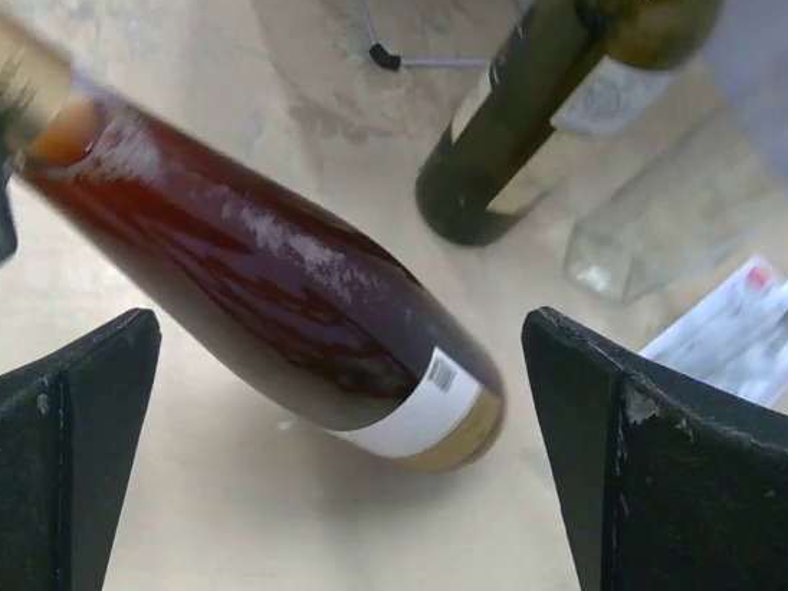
What distance lies between the bottle at (616, 23) and the tips of the gripper in centimeters? No need to be exact. Digits only.
19
